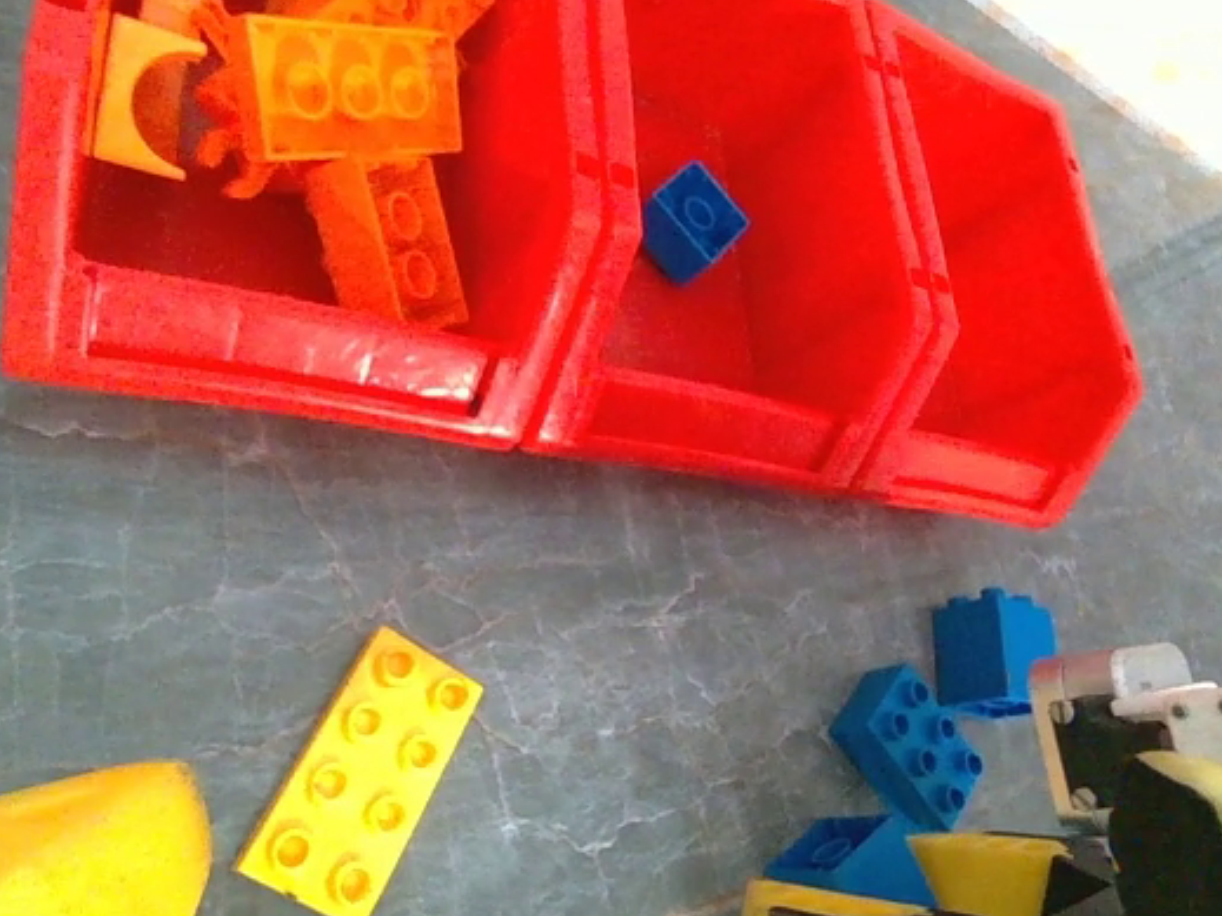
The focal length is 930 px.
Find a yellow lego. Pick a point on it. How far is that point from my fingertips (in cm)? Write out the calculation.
Where the fingertips would meet: pixel (652, 806), depth ≈ 9.4 cm
Yellow lego: pixel (326, 848), depth ≈ 21.2 cm
Ahead = object depth - fingertip depth = 21.2 - 9.4 = 11.8 cm
Right of the fingertips ≈ -7.3 cm
Down from the fingertips ≈ 5.4 cm
Total distance = √(ahead² + right² + down²) = √(11.8² + (-7.3)² + 5.4²) = 14.9 cm
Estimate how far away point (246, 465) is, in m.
0.24
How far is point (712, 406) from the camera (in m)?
0.28
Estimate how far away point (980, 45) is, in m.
0.57
